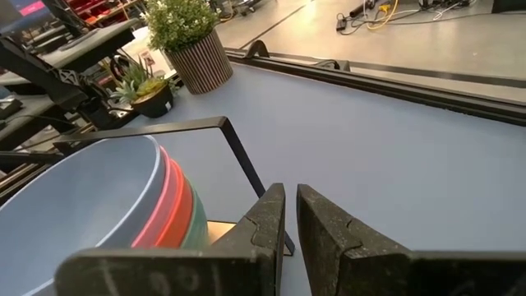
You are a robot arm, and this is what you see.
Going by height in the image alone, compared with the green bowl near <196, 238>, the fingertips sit higher.
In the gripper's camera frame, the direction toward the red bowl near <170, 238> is down.
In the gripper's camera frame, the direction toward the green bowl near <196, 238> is down.
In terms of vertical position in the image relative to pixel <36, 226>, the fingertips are further up.
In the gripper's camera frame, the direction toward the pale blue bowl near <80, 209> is down.
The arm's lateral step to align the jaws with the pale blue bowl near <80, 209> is 187 mm to the left.
